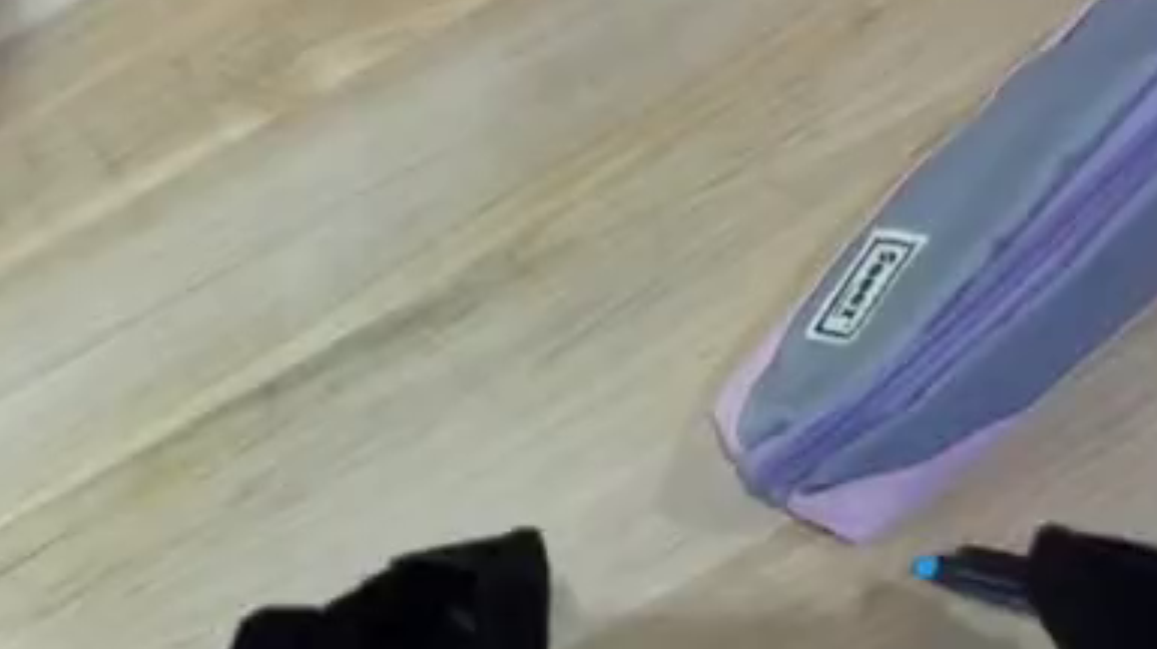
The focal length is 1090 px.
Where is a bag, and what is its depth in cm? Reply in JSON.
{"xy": [1071, 202], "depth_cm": 27.7}
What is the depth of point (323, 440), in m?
0.39
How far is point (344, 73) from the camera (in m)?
0.42
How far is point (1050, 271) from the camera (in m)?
0.28
